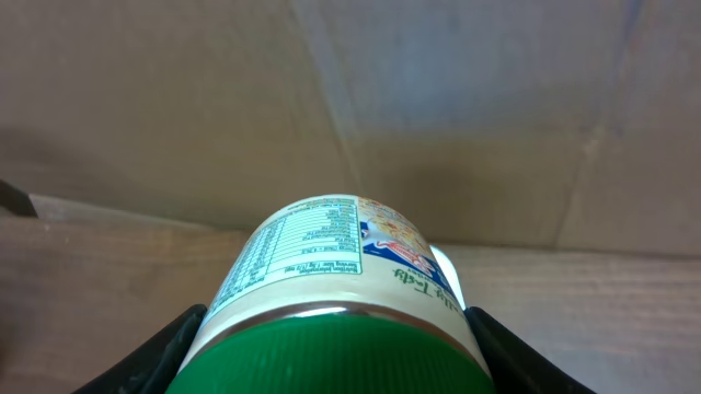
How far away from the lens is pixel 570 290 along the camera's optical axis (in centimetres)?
25.7

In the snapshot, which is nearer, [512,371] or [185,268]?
[512,371]

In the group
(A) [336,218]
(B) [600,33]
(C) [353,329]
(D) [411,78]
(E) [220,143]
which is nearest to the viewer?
(C) [353,329]

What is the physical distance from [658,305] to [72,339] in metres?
0.51

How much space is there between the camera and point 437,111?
19.9 centimetres

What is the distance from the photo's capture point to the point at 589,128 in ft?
0.59

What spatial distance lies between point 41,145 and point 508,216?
1.605 feet

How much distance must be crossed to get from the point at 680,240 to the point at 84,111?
0.47m

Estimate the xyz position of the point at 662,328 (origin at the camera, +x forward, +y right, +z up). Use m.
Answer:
(0.228, 0.204, -0.087)

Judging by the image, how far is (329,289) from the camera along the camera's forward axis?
7.1 centimetres

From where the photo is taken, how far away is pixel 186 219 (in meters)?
0.43

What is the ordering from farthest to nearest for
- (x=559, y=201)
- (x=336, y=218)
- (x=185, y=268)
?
(x=185, y=268)
(x=559, y=201)
(x=336, y=218)

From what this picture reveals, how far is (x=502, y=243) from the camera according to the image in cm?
28.5

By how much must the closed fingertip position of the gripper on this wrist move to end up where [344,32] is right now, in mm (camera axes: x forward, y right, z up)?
(83, -1, 117)

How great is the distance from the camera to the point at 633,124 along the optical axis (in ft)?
0.57

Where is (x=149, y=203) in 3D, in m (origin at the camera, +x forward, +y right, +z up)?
(0.429, -0.240, -0.009)

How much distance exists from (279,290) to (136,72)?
0.808ft

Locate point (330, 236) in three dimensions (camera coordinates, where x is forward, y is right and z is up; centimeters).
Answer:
(8.7, -0.4, -1.0)

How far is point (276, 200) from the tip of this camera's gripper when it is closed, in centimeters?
24.6

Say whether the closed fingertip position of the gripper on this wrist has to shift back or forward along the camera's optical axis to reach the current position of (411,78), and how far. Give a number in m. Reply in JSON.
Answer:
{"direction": "forward", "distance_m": 0.093}

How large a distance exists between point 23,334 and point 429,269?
0.49 metres

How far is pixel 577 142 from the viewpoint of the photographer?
190mm

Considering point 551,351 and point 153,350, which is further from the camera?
point 551,351

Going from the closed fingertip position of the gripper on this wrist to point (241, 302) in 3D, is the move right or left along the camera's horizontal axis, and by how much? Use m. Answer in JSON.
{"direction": "left", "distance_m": 0.022}

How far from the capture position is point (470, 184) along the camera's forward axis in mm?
240

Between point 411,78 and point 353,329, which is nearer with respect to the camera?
point 353,329

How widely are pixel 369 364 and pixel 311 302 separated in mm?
16
